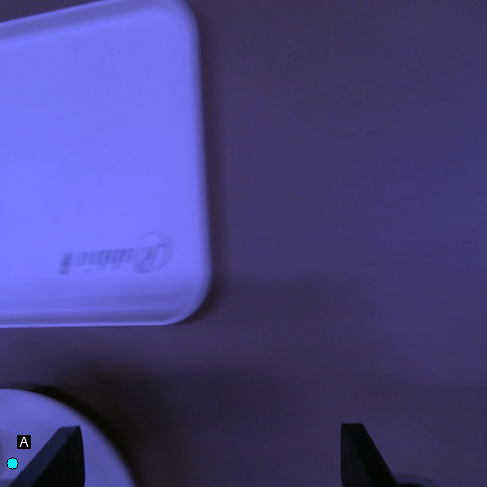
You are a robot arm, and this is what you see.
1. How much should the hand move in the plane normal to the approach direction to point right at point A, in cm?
left 15.9 / down 10.2
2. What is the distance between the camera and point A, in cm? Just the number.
32.6
